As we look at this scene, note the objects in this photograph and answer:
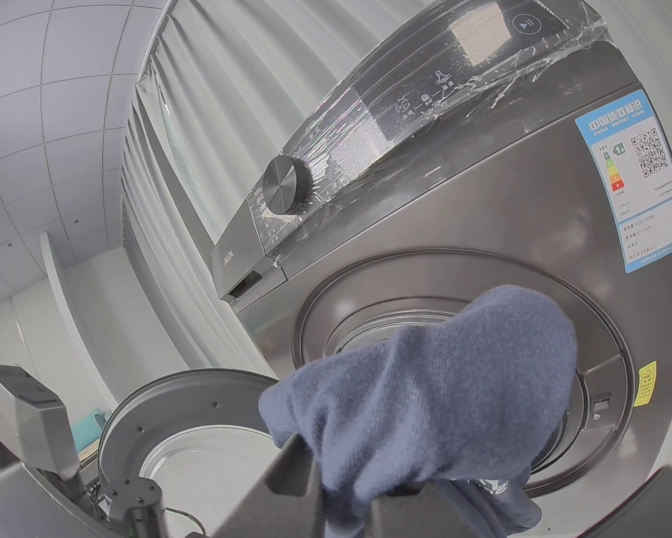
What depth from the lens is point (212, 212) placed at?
1.218m

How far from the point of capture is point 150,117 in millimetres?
1256

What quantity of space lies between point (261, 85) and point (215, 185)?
1.857 ft

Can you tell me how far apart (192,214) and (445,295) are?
1.577m

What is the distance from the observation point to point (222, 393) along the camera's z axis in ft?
0.973

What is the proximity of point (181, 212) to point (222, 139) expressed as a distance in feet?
2.150

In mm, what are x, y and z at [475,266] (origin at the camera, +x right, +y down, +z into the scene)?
(106, -3, 161)

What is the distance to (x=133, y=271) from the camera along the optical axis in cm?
299.7

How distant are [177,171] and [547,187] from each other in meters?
1.712

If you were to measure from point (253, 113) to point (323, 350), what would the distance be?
3.253 feet

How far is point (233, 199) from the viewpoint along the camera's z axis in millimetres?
1092

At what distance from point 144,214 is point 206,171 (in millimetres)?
1365

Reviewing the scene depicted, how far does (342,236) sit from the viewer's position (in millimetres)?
214

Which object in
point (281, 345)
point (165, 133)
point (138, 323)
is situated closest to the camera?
point (281, 345)

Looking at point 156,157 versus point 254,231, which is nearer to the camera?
point 254,231

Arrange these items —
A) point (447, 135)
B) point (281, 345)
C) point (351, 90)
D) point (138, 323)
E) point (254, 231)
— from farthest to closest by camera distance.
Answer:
point (138, 323), point (281, 345), point (254, 231), point (351, 90), point (447, 135)

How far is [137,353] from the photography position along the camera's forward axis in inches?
100.04

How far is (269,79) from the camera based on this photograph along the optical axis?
30.08 inches

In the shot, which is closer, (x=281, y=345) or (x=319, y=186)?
(x=319, y=186)

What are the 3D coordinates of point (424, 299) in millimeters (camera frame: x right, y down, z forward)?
(80, 27, 202)

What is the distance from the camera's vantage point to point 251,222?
28.7 cm

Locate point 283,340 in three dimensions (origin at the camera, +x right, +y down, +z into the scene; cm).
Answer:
(-8.3, 11.2, 35.2)

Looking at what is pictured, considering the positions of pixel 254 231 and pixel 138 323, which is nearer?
pixel 254 231
